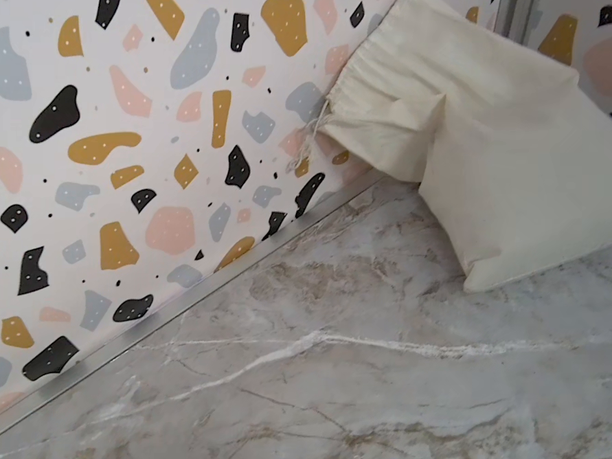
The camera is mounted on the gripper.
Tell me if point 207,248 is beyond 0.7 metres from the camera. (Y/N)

N

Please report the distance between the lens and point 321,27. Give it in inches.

20.8 inches

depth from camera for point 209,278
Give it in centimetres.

49.6 centimetres

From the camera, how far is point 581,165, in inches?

18.3 inches

